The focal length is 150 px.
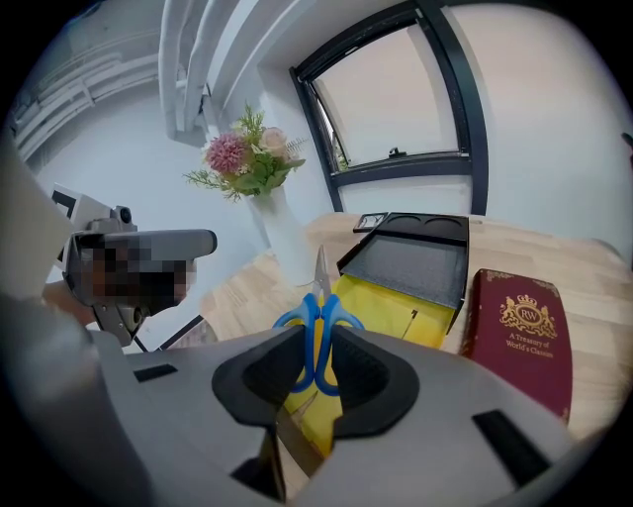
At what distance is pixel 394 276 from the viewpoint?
0.22m

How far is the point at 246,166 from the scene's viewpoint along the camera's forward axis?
7.51 inches

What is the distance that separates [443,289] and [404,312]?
0.08 metres

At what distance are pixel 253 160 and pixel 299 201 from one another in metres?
0.80

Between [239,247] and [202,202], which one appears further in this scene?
[239,247]

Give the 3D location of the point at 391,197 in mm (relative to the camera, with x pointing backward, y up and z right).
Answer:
(-865, 349, 463)

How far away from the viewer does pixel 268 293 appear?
0.39m

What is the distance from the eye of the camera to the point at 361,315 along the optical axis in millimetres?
245

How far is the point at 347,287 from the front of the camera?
11.72 inches

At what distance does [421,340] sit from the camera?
0.560 feet

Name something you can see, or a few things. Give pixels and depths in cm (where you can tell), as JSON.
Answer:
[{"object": "container", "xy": [416, 262], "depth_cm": 22.7}, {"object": "scissors", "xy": [319, 318]}]

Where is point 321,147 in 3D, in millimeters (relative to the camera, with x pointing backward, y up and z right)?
(-941, 755, 26)

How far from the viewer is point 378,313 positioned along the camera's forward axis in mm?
236

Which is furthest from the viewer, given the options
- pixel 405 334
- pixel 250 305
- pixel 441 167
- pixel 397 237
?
pixel 441 167

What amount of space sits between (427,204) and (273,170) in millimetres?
865

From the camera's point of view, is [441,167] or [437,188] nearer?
[441,167]

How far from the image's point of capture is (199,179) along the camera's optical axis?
21.1cm

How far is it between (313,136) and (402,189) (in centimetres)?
70.5
